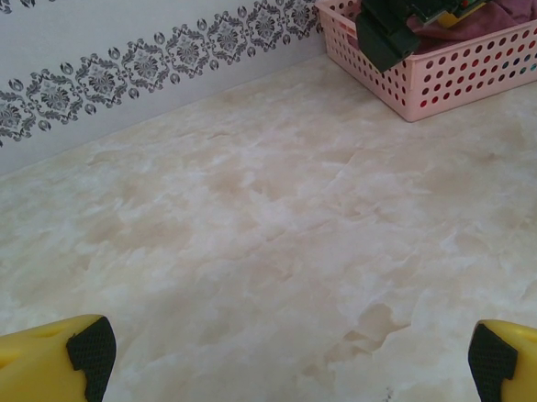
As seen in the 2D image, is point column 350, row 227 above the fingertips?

Yes.

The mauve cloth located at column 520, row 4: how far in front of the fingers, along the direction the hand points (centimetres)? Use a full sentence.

In the gripper's forward direction, the gap from the tips to the mauve cloth located at column 520, row 4 measures 36 cm.

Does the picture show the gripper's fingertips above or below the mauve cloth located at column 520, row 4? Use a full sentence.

The gripper's fingertips appear below the mauve cloth located at column 520, row 4 in the picture.

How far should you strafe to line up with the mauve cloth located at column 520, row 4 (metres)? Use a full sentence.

Seen from the wrist camera, the mauve cloth located at column 520, row 4 is offset from the fingertips by 0.24 m right.

